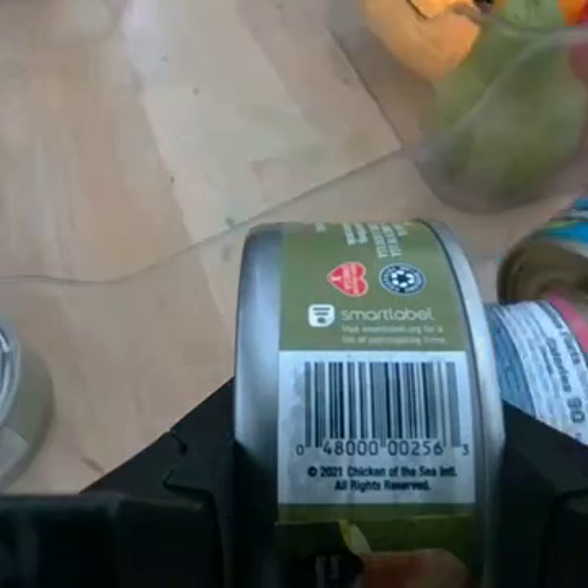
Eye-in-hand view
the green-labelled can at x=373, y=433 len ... 0.054 m.
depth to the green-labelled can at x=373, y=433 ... 0.072 m.
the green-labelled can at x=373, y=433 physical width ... 0.037 m.
